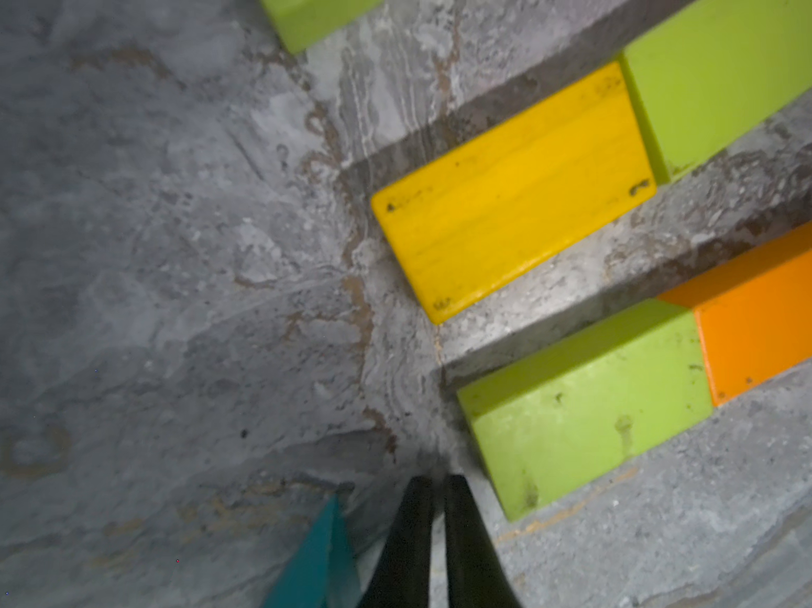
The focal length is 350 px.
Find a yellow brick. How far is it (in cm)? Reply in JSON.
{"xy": [553, 173], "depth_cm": 7.4}
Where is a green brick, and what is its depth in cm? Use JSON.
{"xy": [306, 20], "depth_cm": 6.5}
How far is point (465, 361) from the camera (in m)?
0.09
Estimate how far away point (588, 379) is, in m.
0.08
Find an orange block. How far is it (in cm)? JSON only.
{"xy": [791, 297], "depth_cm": 8.9}
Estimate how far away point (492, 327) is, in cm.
9.2
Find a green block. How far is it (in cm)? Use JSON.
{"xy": [606, 393], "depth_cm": 8.4}
